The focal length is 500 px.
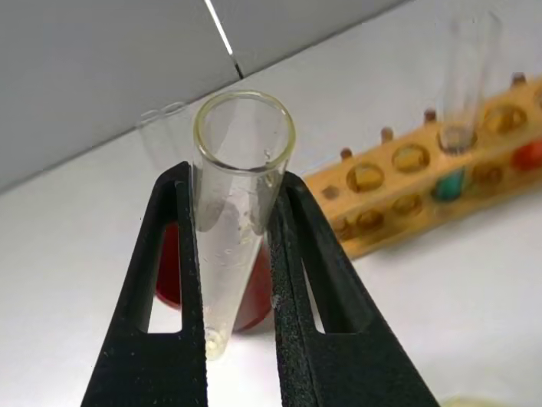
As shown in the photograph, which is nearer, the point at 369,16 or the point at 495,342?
the point at 495,342

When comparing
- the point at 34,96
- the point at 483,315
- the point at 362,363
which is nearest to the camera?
the point at 362,363

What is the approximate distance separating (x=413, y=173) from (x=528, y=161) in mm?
107

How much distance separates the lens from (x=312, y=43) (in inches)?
19.75

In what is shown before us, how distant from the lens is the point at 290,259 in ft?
0.332

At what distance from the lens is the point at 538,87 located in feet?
1.081

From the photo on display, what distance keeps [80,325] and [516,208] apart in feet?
1.193

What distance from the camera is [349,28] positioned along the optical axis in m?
0.500

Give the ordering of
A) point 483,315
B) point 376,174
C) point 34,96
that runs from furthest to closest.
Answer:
1. point 34,96
2. point 483,315
3. point 376,174

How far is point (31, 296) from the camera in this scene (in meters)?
0.453

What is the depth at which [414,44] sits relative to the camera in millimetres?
473

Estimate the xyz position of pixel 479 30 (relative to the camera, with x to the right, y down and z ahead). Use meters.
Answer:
(0.178, -0.151, 0.464)

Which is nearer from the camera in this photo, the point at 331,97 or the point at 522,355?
the point at 522,355

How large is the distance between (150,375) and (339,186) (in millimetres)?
266

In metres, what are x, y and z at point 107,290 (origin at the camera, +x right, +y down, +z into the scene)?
(-0.150, 0.080, 0.437)

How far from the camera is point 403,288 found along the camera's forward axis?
1.254 feet

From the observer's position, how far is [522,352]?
350 mm

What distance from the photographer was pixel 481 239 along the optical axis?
0.386 m

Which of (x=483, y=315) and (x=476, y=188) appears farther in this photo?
(x=476, y=188)

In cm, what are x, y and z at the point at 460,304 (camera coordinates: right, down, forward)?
(12.8, 7.0, 37.0)

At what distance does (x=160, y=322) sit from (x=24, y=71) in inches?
9.92

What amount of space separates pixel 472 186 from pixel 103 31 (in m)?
0.319

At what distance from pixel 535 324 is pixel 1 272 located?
0.463 meters
